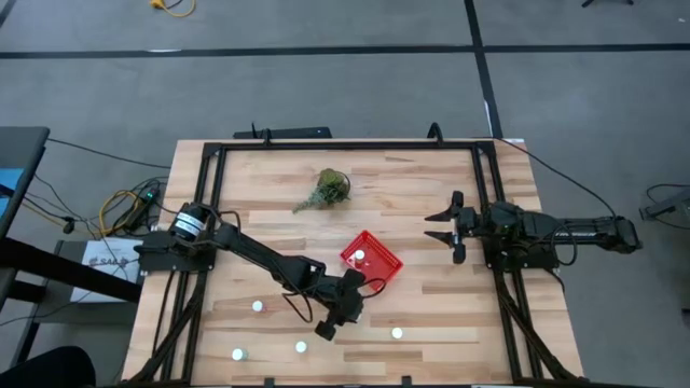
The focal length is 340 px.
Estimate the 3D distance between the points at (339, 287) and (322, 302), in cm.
10.5
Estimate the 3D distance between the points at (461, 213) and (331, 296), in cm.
37.2
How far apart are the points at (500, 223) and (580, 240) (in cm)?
25.6
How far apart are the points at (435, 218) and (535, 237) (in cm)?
24.4
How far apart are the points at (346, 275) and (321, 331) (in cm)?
15.1
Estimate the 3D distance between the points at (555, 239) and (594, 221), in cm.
9.8
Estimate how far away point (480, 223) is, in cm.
86.9
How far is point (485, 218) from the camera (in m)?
0.875
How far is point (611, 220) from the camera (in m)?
0.816
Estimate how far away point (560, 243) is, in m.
0.895
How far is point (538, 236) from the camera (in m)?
0.836
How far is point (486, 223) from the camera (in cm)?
86.5
